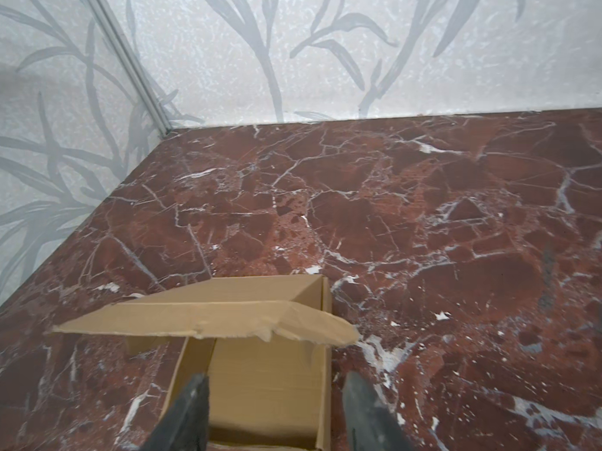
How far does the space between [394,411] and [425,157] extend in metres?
0.372

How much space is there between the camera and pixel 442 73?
56.9 cm

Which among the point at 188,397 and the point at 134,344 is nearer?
the point at 188,397

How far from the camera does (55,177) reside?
617mm

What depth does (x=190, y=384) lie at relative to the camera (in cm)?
8.5

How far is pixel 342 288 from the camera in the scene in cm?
38.2

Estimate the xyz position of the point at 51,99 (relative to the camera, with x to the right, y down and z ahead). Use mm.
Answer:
(-556, -264, 591)

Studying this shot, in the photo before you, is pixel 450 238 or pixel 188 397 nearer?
pixel 188 397

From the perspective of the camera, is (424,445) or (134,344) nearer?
(424,445)

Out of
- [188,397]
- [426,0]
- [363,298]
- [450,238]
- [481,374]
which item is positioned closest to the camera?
[188,397]

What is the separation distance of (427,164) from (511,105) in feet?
0.726

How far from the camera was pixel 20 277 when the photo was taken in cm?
57.4

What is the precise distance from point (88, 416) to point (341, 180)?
471 millimetres

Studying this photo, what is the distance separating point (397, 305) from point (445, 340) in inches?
2.18

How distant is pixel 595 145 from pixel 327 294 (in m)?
0.441

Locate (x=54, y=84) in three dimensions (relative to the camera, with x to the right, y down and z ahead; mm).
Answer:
(-552, -297, 594)

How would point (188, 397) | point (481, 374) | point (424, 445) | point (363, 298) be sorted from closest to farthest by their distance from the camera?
point (188, 397) → point (424, 445) → point (481, 374) → point (363, 298)

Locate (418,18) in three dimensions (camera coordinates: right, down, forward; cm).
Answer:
(20.0, -33.6, 52.2)

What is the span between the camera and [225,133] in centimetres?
72.8

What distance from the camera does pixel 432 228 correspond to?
41.6 centimetres

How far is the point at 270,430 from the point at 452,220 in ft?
1.080

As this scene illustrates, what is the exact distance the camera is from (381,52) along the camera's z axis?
573 mm

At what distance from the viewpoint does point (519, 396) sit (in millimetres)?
282
